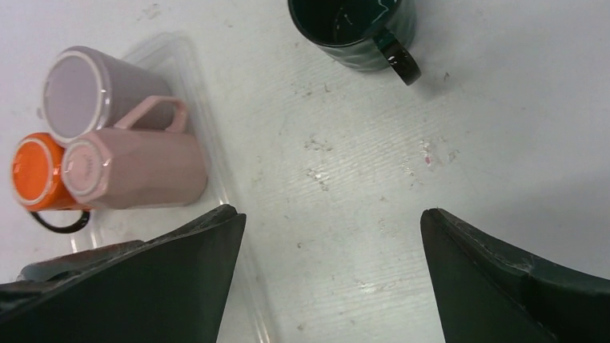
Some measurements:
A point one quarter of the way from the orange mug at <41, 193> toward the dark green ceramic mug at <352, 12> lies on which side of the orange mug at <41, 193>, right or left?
Right

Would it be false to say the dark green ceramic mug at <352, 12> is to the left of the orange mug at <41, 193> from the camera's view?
Yes

